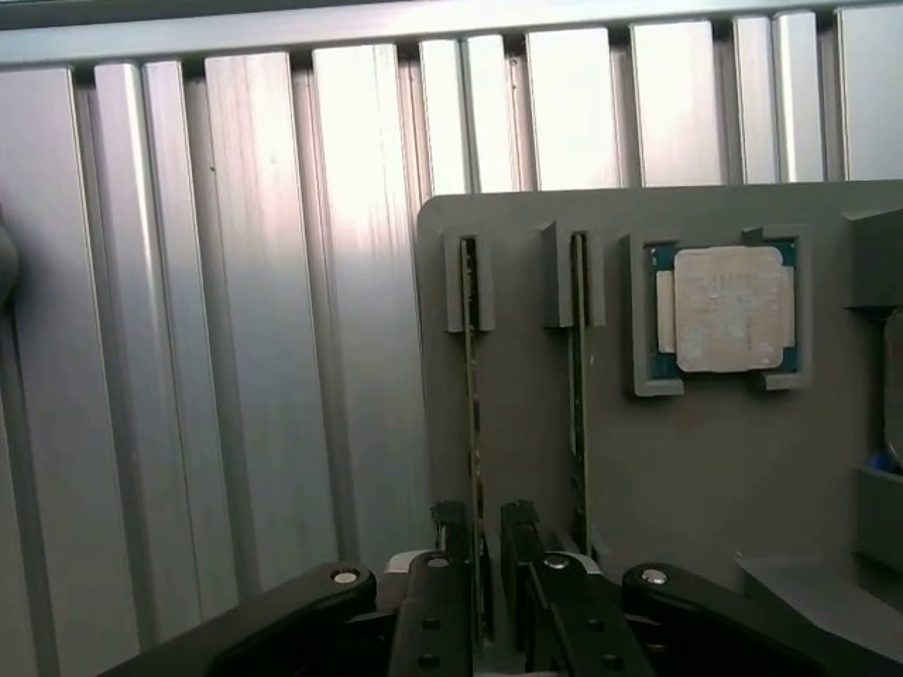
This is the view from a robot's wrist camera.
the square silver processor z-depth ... 0.191 m.
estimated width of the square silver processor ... 0.043 m.
